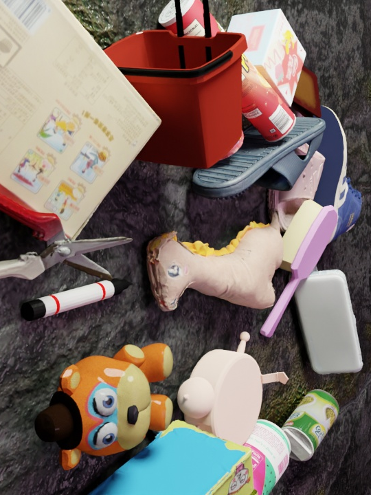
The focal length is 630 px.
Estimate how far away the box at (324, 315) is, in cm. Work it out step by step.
Edges: (316, 270), (339, 373)
Real size across the view ≈ 18.4 cm
Apparent size = √((339 - 316)² + (373 - 270)²) = 106 px
Distance = focal length · real size / apparent size = 630 · 18.4 / 106 = 109.4 cm
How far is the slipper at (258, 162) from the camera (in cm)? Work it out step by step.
Edges: (193, 173), (319, 146)
Real size across the view ≈ 18.0 cm
Apparent size = √((319 - 193)² + (173 - 146)²) = 129 px
Distance = focal length · real size / apparent size = 630 · 18.0 / 129 = 87.9 cm
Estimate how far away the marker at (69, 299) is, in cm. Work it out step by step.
Edges: (20, 314), (130, 282)
Real size across the view ≈ 11.8 cm
Apparent size = √((130 - 20)² + (314 - 282)²) = 115 px
Distance = focal length · real size / apparent size = 630 · 11.8 / 115 = 64.6 cm
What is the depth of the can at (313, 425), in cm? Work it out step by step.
Edges: (331, 395), (290, 457)
Real size across the view ≈ 12.8 cm
Apparent size = √((331 - 290)² + (457 - 395)²) = 74 px
Distance = focal length · real size / apparent size = 630 · 12.8 / 74 = 109.0 cm
